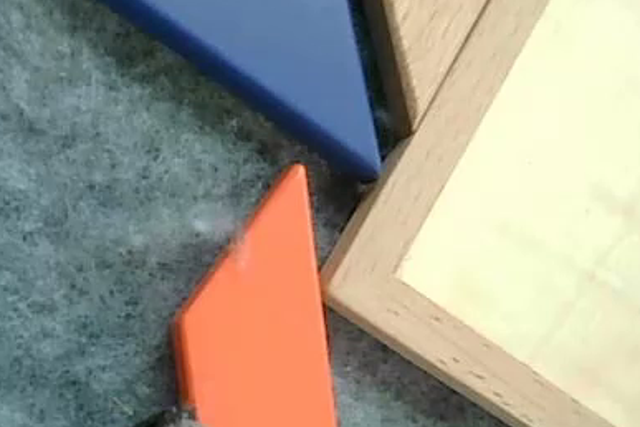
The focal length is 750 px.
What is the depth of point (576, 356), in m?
0.14
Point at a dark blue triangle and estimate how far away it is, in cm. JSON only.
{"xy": [240, 25], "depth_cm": 11.9}
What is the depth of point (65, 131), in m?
0.12
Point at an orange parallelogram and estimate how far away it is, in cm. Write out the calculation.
Position in the image: (257, 341)
Edges: (172, 338), (325, 319)
Span in the image = sqrt((325 - 172)^2 + (338 - 319)^2) = 154 px
True span: about 2.6 cm
Distance = focal length * true span / span in the image = 750 * 2.6 / 154 = 12.7 cm
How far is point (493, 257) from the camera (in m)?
0.14
